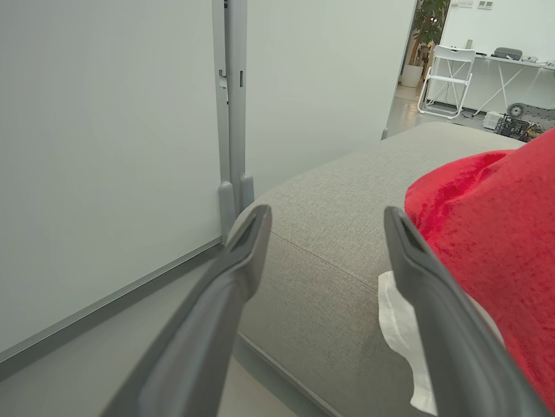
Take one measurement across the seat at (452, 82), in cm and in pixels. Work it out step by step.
True size ≈ 54.1 cm
Edge pixels: (426, 75), (468, 87)
Size in pixels = √((468 - 426)² + (87 - 75)²) = 44 px
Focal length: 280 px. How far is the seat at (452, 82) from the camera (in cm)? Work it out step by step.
Distance from the camera = focal length · true size / size in pixels = 280 · 54.1 / 44 = 344.3 cm
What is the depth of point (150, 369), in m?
0.05
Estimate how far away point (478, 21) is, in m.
3.38
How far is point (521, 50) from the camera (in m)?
3.23
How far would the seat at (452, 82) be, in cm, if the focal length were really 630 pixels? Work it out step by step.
Distance from the camera = focal length · true size / size in pixels = 630 · 54.1 / 44 = 774.6 cm
